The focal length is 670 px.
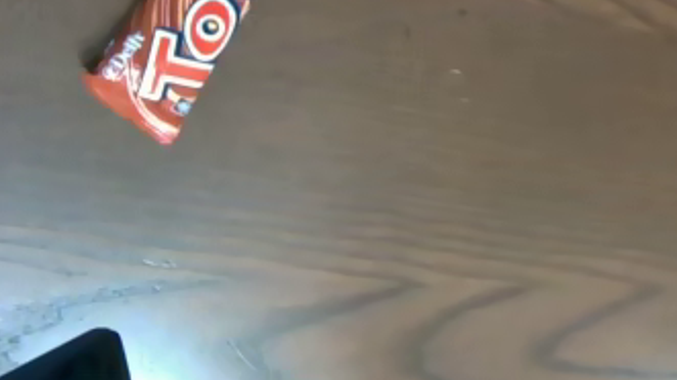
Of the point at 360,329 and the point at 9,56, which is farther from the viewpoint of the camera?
the point at 360,329

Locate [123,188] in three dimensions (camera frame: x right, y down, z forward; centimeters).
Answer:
(-10.1, -0.1, 34.1)

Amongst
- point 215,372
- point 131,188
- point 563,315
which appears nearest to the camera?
point 131,188

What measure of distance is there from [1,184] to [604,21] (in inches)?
14.00

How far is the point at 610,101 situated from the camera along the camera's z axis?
42.5cm

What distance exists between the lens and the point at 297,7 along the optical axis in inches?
13.92

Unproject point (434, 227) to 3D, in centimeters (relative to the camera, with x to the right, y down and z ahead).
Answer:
(5.8, 2.2, 39.5)

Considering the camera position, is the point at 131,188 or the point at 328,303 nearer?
the point at 131,188

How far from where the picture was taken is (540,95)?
0.41 metres

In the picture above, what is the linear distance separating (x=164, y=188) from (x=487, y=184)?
185mm

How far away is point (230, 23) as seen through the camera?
324mm

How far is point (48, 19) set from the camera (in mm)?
320

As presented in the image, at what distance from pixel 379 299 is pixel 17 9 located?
0.23 meters

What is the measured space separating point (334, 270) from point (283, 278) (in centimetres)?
2.8

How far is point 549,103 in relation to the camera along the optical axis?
0.41 meters

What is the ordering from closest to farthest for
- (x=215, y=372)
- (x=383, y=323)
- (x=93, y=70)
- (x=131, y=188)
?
(x=93, y=70), (x=131, y=188), (x=215, y=372), (x=383, y=323)

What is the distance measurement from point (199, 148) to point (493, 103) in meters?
0.17

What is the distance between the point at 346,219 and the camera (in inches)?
14.87

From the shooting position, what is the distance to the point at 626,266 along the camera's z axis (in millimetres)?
446

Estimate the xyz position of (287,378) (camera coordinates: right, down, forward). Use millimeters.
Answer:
(-26, 102, 378)

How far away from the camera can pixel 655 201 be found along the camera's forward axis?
447mm

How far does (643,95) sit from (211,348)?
319 mm

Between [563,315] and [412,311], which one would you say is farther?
[563,315]
